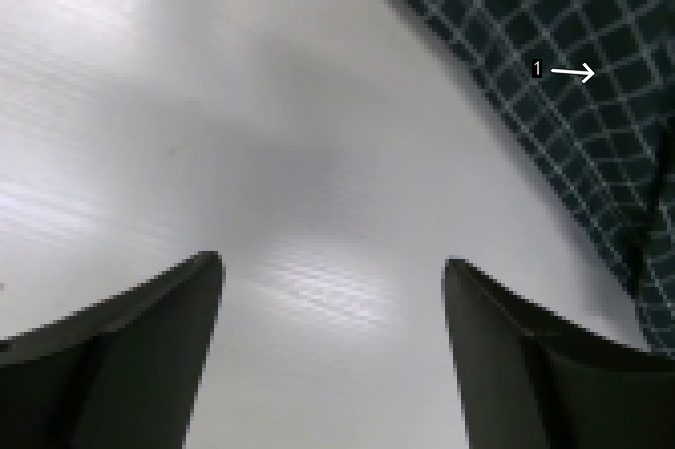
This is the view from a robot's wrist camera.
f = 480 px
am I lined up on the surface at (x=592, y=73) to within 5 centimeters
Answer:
no
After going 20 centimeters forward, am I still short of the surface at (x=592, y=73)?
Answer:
no
